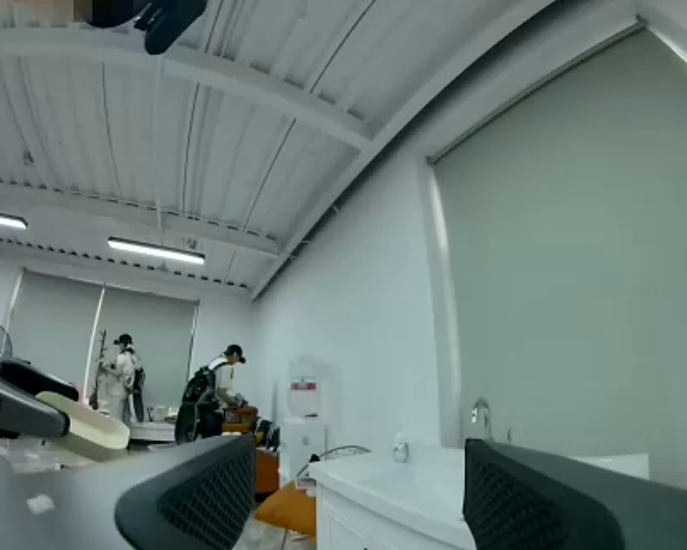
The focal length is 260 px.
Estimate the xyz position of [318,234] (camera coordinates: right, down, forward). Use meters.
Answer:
(-0.260, -0.424, 2.721)

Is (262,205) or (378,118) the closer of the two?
(378,118)

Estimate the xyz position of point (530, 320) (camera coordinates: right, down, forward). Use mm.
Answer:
(759, 162, 884)

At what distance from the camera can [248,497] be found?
7.0 centimetres

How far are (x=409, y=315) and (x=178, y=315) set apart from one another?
4323 millimetres

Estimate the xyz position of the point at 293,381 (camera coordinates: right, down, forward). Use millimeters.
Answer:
(-386, 787, 1793)

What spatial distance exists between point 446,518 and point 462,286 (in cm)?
105.5

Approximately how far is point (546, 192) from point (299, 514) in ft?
5.948

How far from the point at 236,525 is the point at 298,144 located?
2243 mm

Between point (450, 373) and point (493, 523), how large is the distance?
1.177m

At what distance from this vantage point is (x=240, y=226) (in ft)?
9.703

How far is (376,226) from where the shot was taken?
1.785m

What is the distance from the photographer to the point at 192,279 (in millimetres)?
4301

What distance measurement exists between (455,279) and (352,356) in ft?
2.720

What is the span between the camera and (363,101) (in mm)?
1628

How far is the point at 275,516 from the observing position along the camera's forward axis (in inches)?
32.87

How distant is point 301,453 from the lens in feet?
5.010

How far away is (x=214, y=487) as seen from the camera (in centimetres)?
5.6

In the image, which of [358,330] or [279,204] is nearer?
[358,330]

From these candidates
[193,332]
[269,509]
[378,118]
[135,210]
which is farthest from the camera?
[193,332]

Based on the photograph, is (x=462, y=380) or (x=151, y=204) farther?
(x=151, y=204)

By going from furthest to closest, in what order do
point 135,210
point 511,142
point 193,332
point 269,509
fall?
point 193,332 → point 135,210 → point 511,142 → point 269,509

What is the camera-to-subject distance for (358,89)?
1.540m
